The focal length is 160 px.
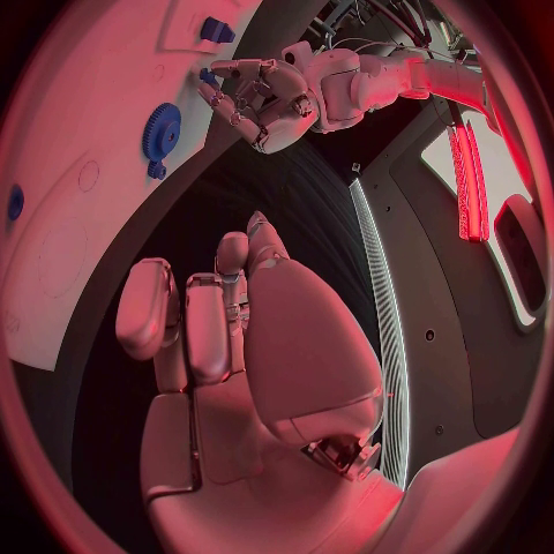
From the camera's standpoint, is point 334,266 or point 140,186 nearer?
point 140,186

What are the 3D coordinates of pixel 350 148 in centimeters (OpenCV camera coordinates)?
(145.3, -192.0, 231.3)

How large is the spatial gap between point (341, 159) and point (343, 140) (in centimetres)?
31.3

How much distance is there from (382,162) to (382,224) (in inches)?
48.49

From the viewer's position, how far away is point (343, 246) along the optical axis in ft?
4.78

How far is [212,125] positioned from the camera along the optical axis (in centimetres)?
29.0

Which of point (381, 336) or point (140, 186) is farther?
point (381, 336)

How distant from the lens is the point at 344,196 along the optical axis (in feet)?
7.39

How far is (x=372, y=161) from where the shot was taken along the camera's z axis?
2.36 m

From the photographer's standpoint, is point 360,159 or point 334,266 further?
point 360,159

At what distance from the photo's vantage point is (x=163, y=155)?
14.7 centimetres

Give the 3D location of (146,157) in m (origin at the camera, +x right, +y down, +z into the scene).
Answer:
(-0.161, -0.121, 0.136)

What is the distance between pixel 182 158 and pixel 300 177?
1.39 meters

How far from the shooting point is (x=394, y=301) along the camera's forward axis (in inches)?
52.91

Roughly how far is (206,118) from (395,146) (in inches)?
132.43

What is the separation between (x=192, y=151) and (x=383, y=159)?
10.628 ft

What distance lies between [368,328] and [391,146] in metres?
2.80

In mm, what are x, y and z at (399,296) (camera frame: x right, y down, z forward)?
(1343, 166, 1309)

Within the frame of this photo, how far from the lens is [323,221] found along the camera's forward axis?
4.481 ft

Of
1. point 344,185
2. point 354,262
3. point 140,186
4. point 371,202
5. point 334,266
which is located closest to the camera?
point 140,186

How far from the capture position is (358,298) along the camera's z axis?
4.269ft

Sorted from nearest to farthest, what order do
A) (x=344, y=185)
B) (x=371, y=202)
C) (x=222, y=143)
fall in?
(x=222, y=143), (x=371, y=202), (x=344, y=185)

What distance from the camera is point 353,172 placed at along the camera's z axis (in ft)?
8.44
